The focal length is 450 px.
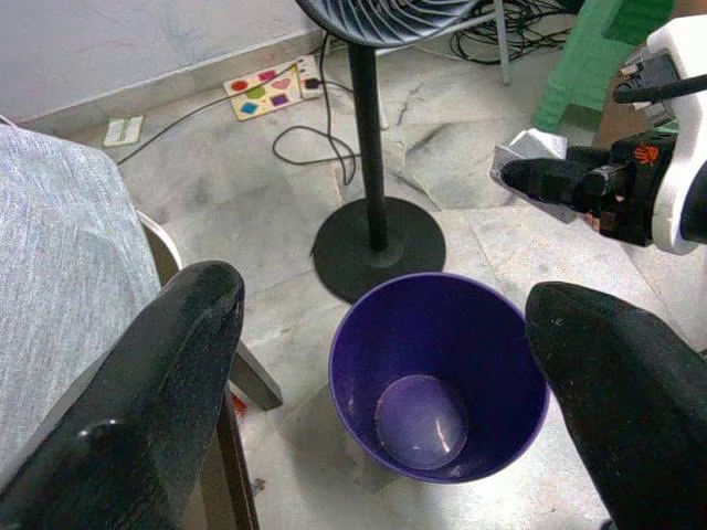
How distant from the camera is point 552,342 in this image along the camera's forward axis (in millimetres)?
92

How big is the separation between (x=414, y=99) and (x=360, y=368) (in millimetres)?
839

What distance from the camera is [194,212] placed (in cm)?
107.0

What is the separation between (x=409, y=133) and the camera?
45.94 inches

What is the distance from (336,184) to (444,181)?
0.260m

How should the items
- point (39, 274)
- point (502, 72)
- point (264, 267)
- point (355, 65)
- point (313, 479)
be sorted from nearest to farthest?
point (39, 274) → point (355, 65) → point (313, 479) → point (264, 267) → point (502, 72)

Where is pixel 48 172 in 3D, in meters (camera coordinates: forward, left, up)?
(0.231, 0.162, 0.049)

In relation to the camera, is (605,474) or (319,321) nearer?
(605,474)

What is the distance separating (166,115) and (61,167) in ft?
3.778

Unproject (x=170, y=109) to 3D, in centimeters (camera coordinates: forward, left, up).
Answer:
(127.1, 53.7, 45.0)

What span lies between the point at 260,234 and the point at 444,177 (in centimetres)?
45.7

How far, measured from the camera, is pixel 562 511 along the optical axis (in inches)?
28.05

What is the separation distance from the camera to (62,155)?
244mm

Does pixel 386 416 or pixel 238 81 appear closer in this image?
pixel 386 416

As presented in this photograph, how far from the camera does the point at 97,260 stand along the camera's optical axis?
0.710 feet

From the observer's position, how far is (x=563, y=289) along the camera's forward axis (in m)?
0.092

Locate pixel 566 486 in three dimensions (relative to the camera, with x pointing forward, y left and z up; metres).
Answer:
(0.728, -0.336, -0.356)

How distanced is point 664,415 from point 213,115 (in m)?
1.344

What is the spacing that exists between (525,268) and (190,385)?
0.948 m

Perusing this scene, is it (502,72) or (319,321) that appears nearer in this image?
(319,321)

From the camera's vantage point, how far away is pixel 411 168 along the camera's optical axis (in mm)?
1100

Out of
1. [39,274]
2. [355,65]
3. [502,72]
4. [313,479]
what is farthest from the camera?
[502,72]

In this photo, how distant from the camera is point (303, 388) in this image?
844mm
